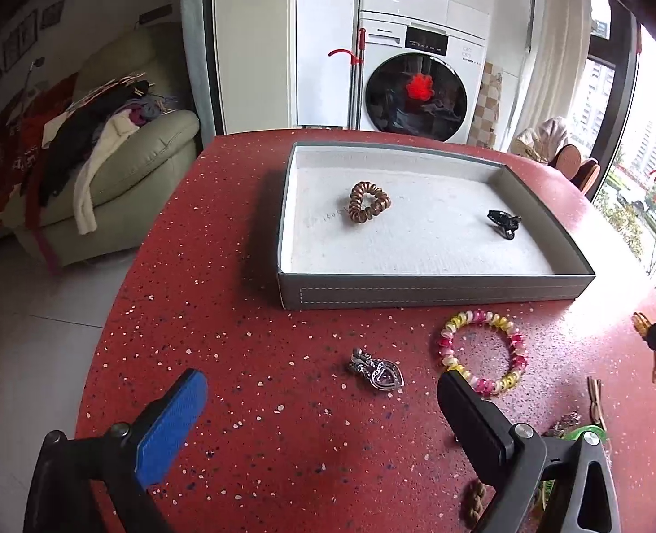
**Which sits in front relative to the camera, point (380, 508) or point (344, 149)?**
point (380, 508)

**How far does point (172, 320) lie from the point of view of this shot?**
17.4 centimeters

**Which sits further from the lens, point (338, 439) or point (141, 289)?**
point (141, 289)

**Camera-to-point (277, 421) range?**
13.1 centimeters

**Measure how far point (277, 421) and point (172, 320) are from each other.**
10.5 centimeters

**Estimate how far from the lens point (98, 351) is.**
14.7 centimeters

